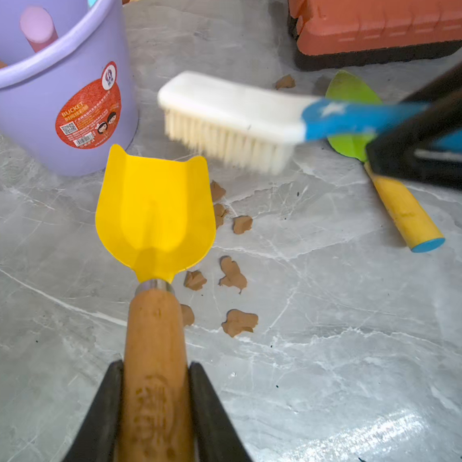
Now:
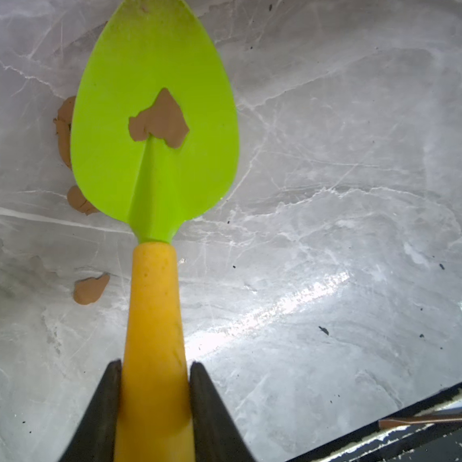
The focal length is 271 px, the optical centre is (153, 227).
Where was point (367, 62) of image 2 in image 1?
[375, 235]
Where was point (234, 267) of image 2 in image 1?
[277, 387]
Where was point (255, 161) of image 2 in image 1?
[291, 299]
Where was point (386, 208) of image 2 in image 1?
[408, 351]
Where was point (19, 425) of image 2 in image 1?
out of view
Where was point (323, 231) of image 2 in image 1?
[353, 364]
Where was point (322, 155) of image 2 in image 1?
[346, 301]
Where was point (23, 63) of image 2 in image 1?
hidden
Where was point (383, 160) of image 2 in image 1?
[399, 310]
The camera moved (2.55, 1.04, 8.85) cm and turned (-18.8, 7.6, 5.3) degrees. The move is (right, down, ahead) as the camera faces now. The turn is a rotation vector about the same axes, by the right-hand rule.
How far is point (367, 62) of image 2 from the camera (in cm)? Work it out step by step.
In image 1: (375, 235)
Lens distortion: small, but non-square pixels can throw off triangulation
Depth ≈ 20.7 cm
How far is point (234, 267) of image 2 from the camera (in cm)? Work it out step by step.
In image 1: (277, 387)
Lens distortion: small, but non-square pixels can throw off triangulation
Depth ≈ 21.2 cm
